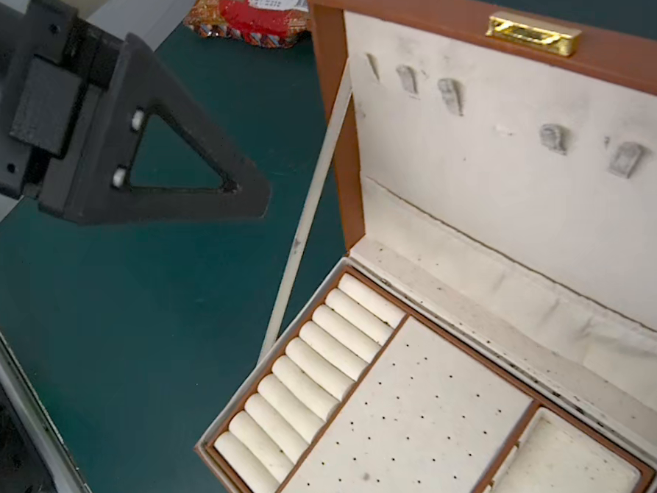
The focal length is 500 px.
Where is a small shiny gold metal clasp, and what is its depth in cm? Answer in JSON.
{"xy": [517, 29], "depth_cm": 19.7}
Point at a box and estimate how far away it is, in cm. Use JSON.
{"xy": [620, 210], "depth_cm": 22.3}
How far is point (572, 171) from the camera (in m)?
0.225
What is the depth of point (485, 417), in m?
0.291
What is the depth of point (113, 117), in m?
0.175
